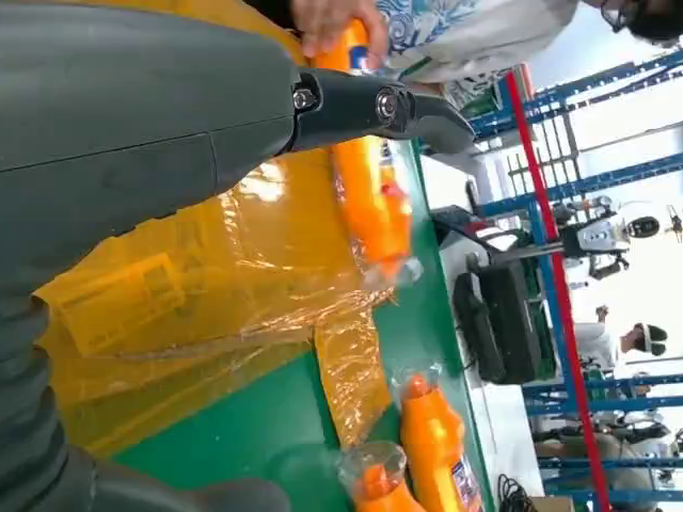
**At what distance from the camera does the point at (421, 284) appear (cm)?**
68.4

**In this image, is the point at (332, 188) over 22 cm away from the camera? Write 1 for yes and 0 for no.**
1

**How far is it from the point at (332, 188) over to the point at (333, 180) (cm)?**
1.1

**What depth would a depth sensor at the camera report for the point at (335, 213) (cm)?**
49.8

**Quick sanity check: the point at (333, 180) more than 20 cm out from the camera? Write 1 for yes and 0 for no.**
1

